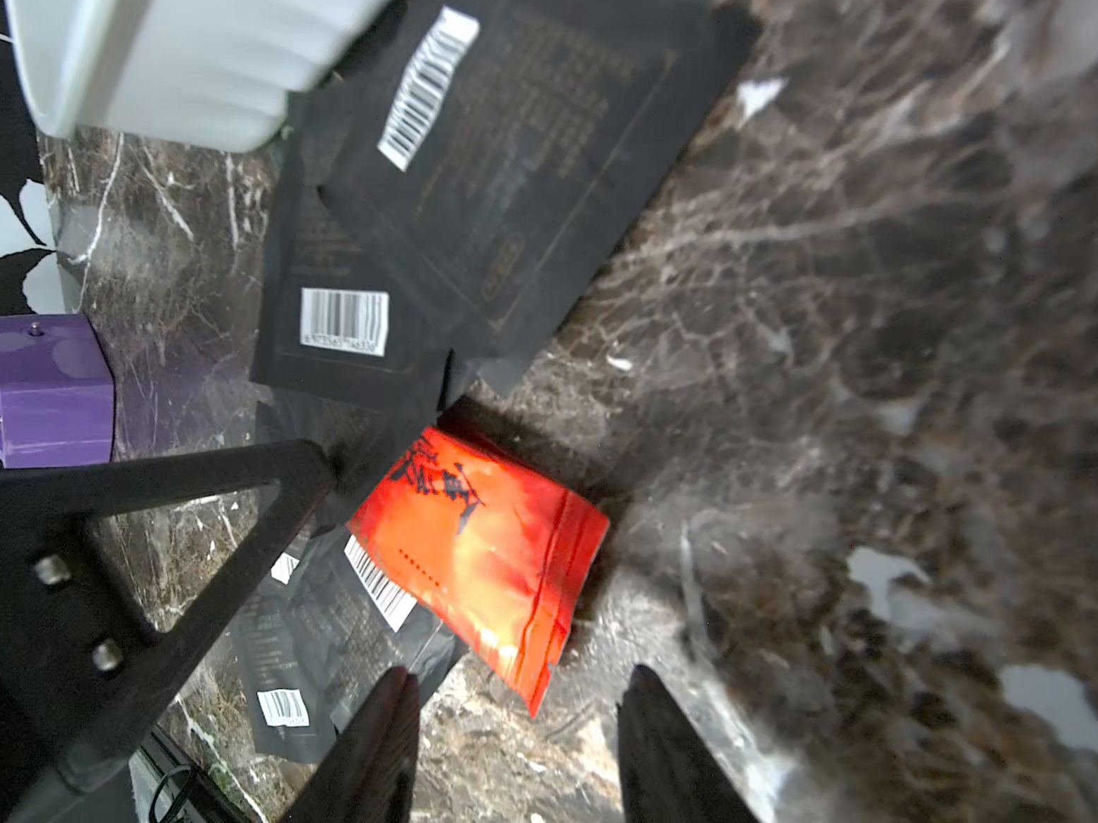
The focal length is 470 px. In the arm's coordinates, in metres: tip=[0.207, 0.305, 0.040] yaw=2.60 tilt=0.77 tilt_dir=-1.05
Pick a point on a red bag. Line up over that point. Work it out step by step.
Red bag: at (485, 556)
Where the gripper would land: (568, 638)
Gap right in the image ≈ -0.020 m
Gap up in the image ≈ 0.015 m
Image right, in the arm's axes = (cos(yaw), sin(yaw)) = (cos(2.60), sin(2.60)) = (-0.857, 0.516)
Image up, in the arm's axes = (-sin(yaw), cos(yaw)) = (-0.516, -0.857)
Move = gap right · image right + gap up · image up = -0.020 · (-0.857, 0.516) + 0.015 · (-0.516, -0.857) = (0.009, -0.023) m
New position = tip + move = (0.207, 0.305) + (0.009, -0.023) = (0.216, 0.282) m
Distance to move = √(0.009² + (-0.023)²) = 0.025 m
Lined up already (within 0.02 m)? 0.025 ≥ 0.02, so no
